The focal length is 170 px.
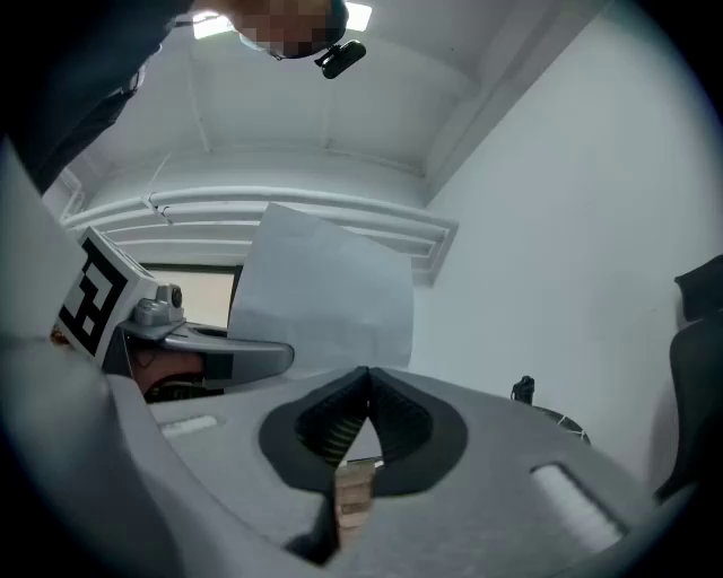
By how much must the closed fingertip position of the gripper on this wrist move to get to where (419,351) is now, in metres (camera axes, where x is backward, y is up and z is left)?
(-1.449, -0.592, -0.524)

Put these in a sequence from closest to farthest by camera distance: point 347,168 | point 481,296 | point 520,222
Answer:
point 520,222, point 481,296, point 347,168

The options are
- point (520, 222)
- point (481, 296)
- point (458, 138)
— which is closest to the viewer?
point (520, 222)

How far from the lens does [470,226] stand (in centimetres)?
124.8

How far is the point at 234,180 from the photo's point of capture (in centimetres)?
140.2

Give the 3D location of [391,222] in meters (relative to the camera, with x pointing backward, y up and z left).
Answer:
(-1.469, 0.556, -0.224)

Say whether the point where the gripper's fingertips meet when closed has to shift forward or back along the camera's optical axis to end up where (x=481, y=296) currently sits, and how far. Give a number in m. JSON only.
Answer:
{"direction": "forward", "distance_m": 1.035}

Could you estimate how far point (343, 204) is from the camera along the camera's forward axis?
1179mm

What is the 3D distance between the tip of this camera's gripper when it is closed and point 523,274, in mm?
1226

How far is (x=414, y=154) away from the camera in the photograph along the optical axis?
1912 mm

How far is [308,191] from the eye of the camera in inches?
42.01

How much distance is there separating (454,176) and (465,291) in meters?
1.115

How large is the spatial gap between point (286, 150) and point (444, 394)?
253.4 cm

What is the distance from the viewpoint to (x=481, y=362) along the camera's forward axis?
1.074 meters

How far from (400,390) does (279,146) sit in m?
2.505

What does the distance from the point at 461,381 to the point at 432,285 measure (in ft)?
3.161

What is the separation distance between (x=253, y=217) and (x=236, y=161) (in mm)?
1129

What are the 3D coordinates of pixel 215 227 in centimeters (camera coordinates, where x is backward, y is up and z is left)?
(-117.5, 50.8, 132.8)

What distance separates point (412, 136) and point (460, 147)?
0.700 meters

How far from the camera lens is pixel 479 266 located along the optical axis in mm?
1170

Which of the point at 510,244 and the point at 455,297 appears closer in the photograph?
the point at 510,244

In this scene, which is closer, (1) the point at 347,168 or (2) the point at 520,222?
(2) the point at 520,222

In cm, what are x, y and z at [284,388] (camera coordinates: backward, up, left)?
(-7.2, -5.1, 4.0)

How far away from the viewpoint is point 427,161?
1.858 meters

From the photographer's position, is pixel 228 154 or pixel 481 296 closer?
pixel 481 296

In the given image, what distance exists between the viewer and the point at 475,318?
1189 millimetres

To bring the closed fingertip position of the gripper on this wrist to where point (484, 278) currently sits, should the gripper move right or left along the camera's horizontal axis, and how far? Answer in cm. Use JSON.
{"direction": "right", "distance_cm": 88.4}
